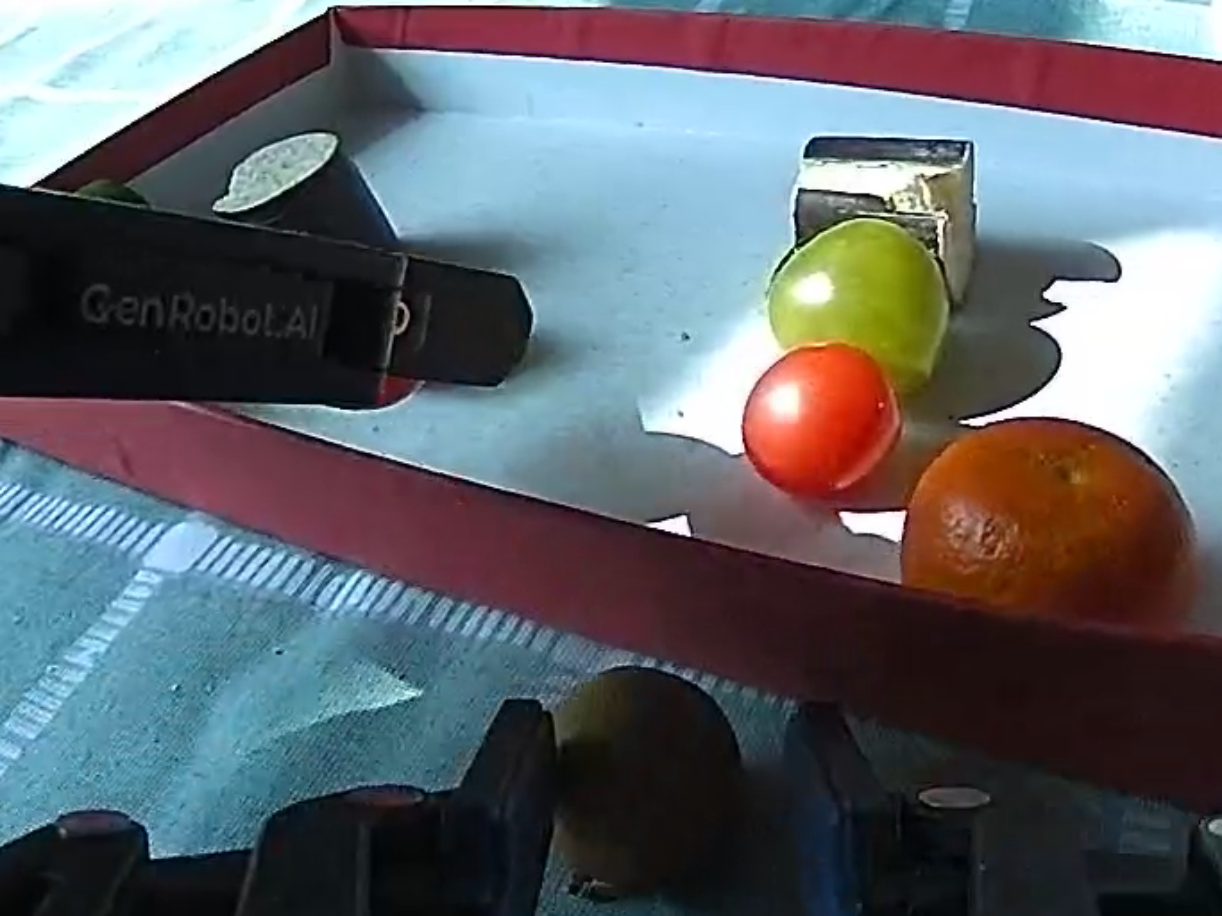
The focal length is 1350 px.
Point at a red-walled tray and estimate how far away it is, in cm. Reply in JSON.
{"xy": [1215, 251], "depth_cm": 28.8}
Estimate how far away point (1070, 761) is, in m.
0.174
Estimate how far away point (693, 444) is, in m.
0.255
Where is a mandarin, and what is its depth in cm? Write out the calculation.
Position in the image: (1045, 517)
Edge pixels: (908, 503), (1193, 532)
Size in pixels = sqrt((1193 - 908)^2 + (532 - 503)^2) = 286 px
True size ≈ 4.2 cm
Distance = focal length * true size / size in pixels = 1350 * 4.2 / 286 = 19.8 cm
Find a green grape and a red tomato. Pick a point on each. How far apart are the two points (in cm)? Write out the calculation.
Green grape: pixel (857, 283), depth ≈ 24.3 cm
Red tomato: pixel (818, 421), depth ≈ 22.7 cm
Gap in the image plane ≈ 2.7 cm
Depth gap = 24.3 - 22.7 = 1.6 cm
Total distance = sqrt(gap in the image plane^2 + depth gap^2) = sqrt(2.7^2 + 1.6^2) = 3.1 cm
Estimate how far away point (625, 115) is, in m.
0.372
